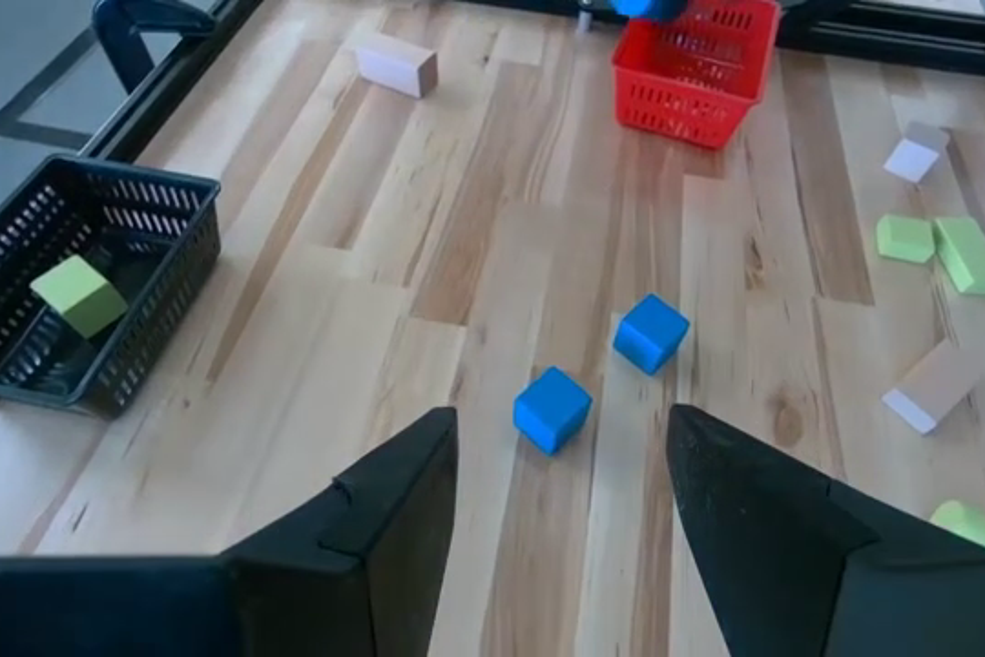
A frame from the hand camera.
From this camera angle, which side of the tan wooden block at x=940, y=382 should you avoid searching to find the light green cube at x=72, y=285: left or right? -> right
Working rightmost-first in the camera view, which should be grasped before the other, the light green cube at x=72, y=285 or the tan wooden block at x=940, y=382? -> the tan wooden block
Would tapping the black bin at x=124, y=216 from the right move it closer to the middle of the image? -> no
